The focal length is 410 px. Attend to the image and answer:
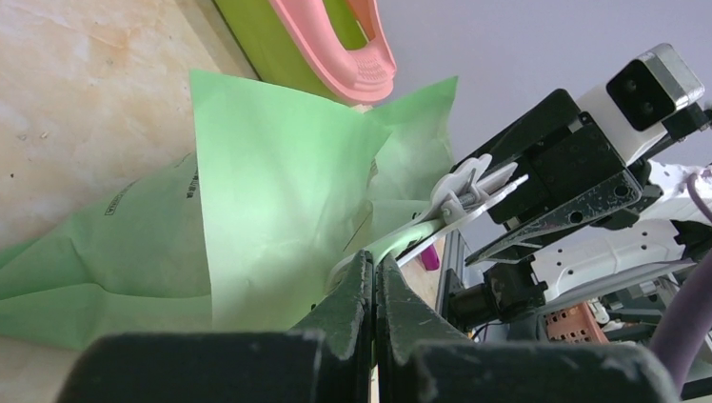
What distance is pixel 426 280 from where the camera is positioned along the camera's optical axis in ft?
2.133

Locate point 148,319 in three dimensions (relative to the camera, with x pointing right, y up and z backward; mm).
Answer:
(-91, -52, -182)

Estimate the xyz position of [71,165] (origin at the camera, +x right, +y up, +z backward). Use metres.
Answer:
(-0.167, 0.021, -0.248)

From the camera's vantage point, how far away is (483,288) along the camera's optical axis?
0.646 m

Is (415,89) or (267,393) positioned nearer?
(267,393)

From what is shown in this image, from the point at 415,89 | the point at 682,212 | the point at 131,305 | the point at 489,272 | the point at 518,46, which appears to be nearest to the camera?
the point at 131,305

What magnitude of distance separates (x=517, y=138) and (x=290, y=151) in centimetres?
19.4

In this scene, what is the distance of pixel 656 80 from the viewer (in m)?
0.242

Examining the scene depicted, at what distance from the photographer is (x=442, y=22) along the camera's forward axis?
0.801 m

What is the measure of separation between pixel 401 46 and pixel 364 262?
0.789 meters

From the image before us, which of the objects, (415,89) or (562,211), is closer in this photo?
(562,211)

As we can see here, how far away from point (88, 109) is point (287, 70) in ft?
0.737

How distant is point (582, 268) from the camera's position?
561 mm

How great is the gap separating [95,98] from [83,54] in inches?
1.38

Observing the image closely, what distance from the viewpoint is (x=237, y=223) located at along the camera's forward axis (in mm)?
137

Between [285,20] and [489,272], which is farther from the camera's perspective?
[489,272]

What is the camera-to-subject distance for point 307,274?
0.533 feet

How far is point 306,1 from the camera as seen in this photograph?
41.7 centimetres

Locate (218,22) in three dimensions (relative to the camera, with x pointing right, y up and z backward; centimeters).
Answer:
(-15.2, 19.8, -46.4)

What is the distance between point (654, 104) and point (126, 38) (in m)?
0.385

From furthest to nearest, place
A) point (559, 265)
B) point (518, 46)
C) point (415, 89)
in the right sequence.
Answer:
1. point (415, 89)
2. point (518, 46)
3. point (559, 265)

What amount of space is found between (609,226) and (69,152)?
45.3 centimetres

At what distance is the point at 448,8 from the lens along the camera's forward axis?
0.788 metres
